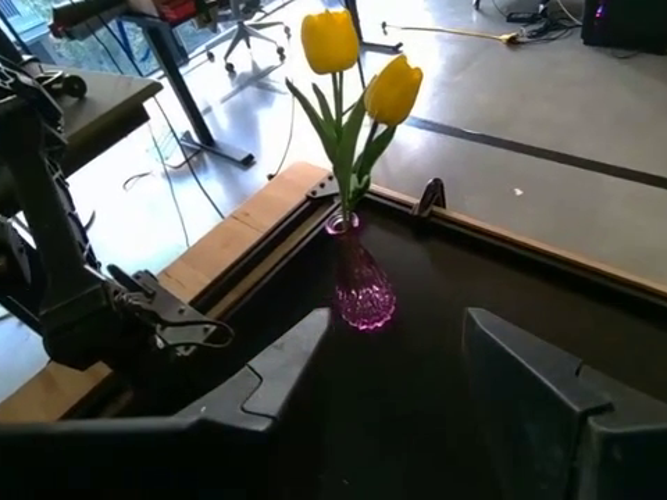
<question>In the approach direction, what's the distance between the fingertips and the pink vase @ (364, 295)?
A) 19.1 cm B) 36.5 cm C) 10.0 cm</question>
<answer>B) 36.5 cm</answer>
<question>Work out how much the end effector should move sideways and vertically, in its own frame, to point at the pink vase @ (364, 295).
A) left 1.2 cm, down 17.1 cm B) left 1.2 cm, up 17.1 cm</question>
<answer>A) left 1.2 cm, down 17.1 cm</answer>
